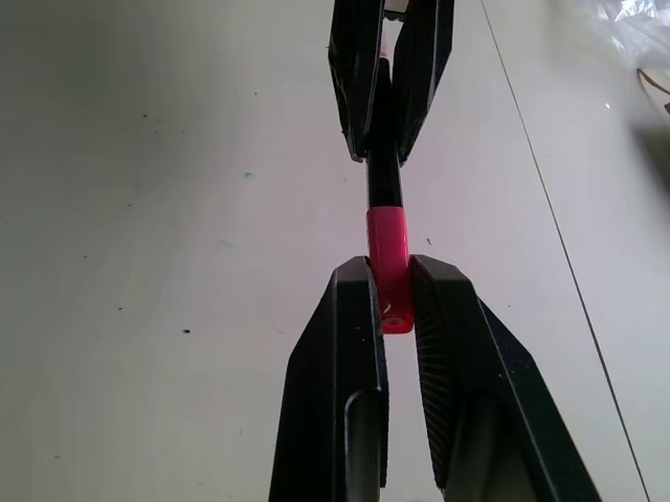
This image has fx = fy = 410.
The picture puts point x=498, y=60 at a depth of 35.4 centimeters.
For point x=538, y=20 versus point x=443, y=424, the deeper object is point x=538, y=20.
Depth-wise, of point x=602, y=44 and point x=578, y=277, the nearer is point x=578, y=277.
